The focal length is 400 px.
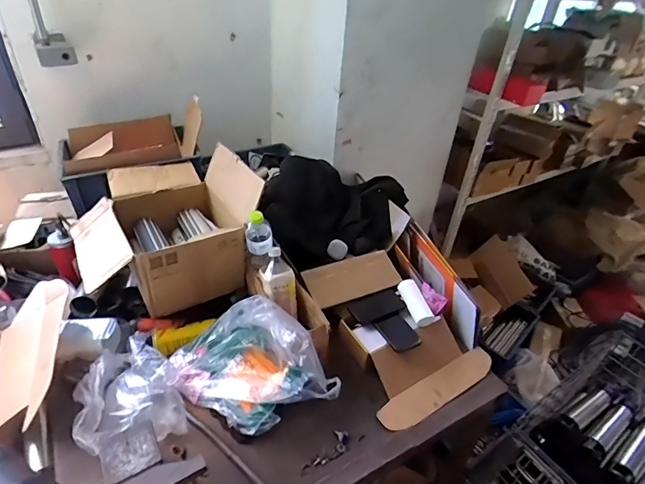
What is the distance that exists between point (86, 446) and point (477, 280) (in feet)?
6.044

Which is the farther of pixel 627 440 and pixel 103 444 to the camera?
pixel 627 440

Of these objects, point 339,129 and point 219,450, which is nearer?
point 219,450

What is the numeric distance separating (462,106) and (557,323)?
1317mm

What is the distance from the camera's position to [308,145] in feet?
5.581

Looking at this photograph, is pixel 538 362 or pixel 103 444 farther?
pixel 538 362

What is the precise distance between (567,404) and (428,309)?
74.1 cm

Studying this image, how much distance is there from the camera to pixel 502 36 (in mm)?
1588

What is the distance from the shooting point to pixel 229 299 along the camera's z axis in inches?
43.08

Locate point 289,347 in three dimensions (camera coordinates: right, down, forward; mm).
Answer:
(-72, 229, 875)

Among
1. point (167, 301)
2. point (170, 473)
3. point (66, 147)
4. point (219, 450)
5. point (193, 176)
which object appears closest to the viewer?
point (170, 473)

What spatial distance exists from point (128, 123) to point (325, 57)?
703 millimetres

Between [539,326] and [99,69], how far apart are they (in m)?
2.260

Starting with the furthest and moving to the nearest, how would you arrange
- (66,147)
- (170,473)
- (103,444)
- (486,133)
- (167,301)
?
(486,133)
(66,147)
(167,301)
(103,444)
(170,473)

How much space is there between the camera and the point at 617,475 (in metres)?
1.079

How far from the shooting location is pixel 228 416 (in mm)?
873

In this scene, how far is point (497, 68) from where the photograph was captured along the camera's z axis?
67.57 inches

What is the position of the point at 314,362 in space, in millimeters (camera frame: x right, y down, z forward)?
(-18, 265, 886)

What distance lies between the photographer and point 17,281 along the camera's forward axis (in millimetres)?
1137

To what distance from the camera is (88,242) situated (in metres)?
1.008

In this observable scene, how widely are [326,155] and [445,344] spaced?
0.851 meters

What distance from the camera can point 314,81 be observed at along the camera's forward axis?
1.493 m

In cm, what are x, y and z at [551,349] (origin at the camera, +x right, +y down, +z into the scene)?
(118.6, 55.6, 209.5)
